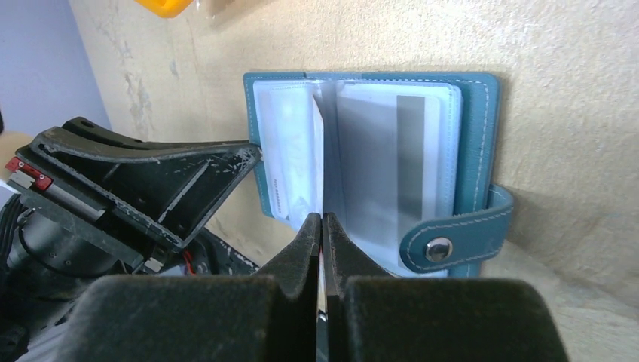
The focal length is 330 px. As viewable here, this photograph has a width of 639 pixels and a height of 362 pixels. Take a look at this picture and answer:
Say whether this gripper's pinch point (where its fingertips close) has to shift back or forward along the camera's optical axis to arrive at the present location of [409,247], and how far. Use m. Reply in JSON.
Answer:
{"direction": "back", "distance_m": 0.042}

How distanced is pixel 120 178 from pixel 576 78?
0.730ft

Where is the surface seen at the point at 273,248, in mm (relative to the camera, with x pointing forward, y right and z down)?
(280, -45, 53)

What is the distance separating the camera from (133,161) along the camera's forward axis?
18.8 cm

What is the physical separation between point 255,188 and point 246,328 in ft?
0.787

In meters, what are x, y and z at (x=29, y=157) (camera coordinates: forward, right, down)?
(0.168, -0.155, -0.015)

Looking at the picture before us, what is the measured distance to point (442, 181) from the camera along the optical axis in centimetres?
13.4

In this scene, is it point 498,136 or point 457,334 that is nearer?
point 457,334

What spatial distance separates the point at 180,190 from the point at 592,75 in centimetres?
20.7

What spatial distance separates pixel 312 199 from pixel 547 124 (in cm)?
12.4

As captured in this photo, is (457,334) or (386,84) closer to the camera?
(457,334)

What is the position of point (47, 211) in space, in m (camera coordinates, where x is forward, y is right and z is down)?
(0.175, -0.151, 0.014)

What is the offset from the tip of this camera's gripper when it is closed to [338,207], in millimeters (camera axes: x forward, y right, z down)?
(34, 9, -4)

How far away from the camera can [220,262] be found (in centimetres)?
37.5

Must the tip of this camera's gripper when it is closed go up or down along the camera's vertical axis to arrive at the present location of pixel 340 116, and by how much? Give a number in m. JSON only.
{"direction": "up", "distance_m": 0.050}

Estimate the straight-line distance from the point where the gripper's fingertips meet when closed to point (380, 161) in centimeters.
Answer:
3.9

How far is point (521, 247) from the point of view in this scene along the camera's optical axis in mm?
128

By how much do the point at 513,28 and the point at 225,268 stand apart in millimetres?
348

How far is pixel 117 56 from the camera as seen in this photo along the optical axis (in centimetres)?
40.6

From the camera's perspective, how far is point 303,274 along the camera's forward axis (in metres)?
0.079

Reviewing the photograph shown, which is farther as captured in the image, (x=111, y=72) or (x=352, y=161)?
(x=111, y=72)

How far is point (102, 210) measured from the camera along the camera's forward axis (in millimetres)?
185

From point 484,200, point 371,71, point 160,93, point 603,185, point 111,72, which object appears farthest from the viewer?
point 111,72

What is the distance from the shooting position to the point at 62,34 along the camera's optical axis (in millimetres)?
515

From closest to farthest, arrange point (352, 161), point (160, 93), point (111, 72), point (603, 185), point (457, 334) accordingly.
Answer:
point (457, 334), point (603, 185), point (352, 161), point (160, 93), point (111, 72)

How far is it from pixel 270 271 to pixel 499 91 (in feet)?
0.317

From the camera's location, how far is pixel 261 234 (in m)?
0.287
